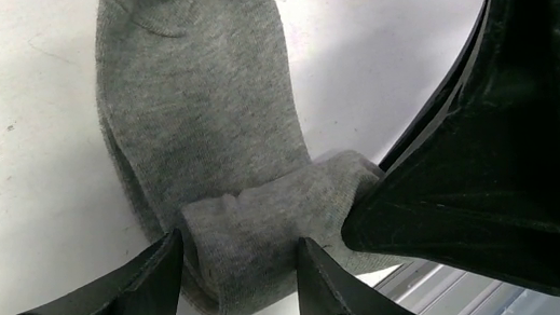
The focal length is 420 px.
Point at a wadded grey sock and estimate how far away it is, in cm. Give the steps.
Position in the image: (199, 119)
Endpoints: (119, 171), (290, 91)
Apparent size = sqrt((290 - 119)^2 + (171 - 91)^2) = 189 px
Physical size ≈ 7.9 cm
Distance = focal length * physical size / apparent size = 420 * 7.9 / 189 = 17.6 cm
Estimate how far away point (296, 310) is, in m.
0.202
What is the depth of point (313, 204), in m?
0.159
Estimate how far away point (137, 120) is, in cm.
15.3
